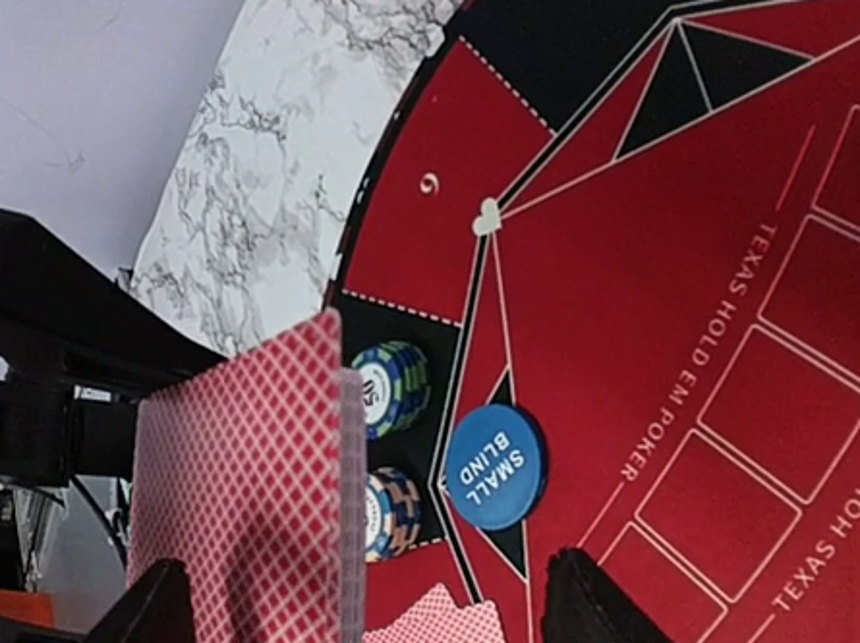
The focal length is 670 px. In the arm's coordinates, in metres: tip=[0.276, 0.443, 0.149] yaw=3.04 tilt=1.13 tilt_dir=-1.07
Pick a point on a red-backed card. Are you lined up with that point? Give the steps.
Red-backed card: at (252, 450)
Where the gripper would land if lowered straight down: (370, 591)
Offset right in the picture ~ -0.008 m
Offset up in the picture ~ 0.022 m
Picture right, in the arm's axes = (cos(yaw), sin(yaw)) = (cos(3.04), sin(3.04)) = (-0.995, 0.101)
Picture up, in the arm's axes = (-sin(yaw), cos(yaw)) = (-0.101, -0.995)
Move = offset right * picture right + offset up * picture up = -0.008 * (-0.995, 0.101) + 0.022 * (-0.101, -0.995) = (0.006, -0.023) m
Goal = tip + move = (0.276, 0.443) + (0.006, -0.023) = (0.282, 0.420) m
Distance to move = sqrt(0.006**2 + (-0.023)**2) = 0.024 m
Lined up (within 0.02 m)? 0.024 >= 0.02, so no
